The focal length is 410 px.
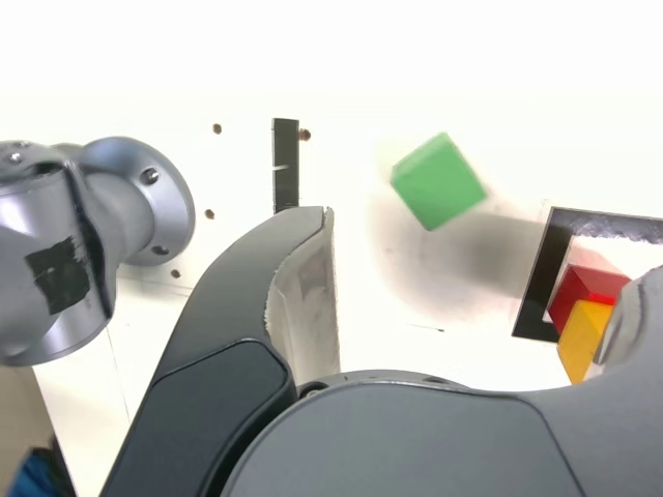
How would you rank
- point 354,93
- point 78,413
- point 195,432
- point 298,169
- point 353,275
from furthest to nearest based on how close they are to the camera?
point 78,413
point 353,275
point 298,169
point 354,93
point 195,432

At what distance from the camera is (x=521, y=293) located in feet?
0.97

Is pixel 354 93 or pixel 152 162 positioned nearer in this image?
pixel 354 93

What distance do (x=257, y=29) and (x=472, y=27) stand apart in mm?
130

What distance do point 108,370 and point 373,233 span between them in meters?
0.32

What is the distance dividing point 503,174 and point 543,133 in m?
0.03

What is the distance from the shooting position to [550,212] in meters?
0.27

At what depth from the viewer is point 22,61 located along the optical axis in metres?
0.29

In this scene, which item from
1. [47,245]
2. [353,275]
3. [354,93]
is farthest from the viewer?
[353,275]

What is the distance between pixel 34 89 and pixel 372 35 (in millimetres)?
254

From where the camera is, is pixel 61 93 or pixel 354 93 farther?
pixel 61 93

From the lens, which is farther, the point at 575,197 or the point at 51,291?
the point at 575,197

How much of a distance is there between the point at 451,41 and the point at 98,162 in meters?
0.25

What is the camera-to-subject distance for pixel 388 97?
255mm

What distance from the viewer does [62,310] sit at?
0.762ft

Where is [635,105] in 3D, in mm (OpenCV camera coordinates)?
(178, -83, 232)

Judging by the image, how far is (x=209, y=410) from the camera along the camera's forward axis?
6.4 cm

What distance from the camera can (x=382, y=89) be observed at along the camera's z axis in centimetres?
25.4

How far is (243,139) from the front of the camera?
285 mm

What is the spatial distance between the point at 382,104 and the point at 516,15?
0.09m

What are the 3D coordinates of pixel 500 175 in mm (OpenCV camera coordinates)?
(112, -48, 262)

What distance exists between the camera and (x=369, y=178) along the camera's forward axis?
0.918 feet

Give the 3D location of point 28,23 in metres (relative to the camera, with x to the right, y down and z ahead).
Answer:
(-0.210, -0.158, 0.281)
